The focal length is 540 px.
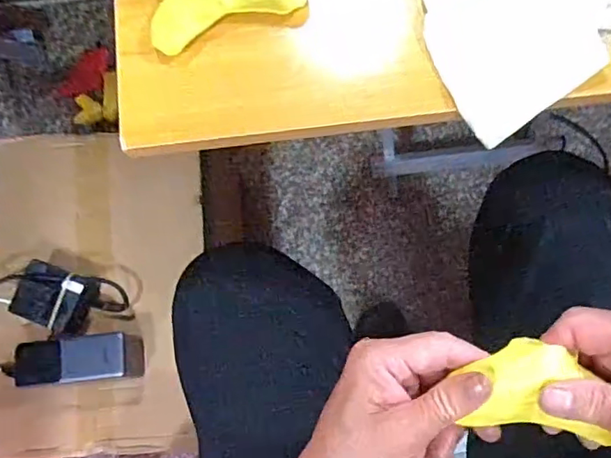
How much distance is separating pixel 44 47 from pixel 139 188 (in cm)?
48.1

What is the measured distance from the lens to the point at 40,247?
2.445 feet

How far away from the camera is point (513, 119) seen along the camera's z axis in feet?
1.193

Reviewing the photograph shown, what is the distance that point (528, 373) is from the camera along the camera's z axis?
0.252 m

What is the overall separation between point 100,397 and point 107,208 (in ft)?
0.773

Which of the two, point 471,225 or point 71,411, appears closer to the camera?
point 71,411

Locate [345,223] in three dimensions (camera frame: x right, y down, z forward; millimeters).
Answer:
(69, -7, 881)

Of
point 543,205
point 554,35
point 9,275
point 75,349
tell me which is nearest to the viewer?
point 554,35

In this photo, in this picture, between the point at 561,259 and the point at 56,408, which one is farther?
the point at 561,259

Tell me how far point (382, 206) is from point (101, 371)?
47.1 centimetres

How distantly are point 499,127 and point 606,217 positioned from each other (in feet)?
1.847

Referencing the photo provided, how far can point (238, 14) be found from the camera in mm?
414

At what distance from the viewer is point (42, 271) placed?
0.715 meters

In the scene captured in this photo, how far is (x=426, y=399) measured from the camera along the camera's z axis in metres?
0.253

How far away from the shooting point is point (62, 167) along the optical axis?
0.740 m

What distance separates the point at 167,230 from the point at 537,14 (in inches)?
20.82

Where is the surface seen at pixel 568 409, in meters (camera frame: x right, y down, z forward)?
(0.125, 0.086, 0.232)

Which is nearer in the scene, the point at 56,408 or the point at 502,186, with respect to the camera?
the point at 56,408

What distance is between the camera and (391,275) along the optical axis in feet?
2.772

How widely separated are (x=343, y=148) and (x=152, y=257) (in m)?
0.354

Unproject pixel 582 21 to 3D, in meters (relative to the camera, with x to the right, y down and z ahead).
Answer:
(0.188, -0.140, 0.357)

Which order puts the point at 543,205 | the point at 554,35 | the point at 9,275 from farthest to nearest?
the point at 543,205 > the point at 9,275 > the point at 554,35

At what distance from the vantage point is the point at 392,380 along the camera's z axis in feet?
0.854
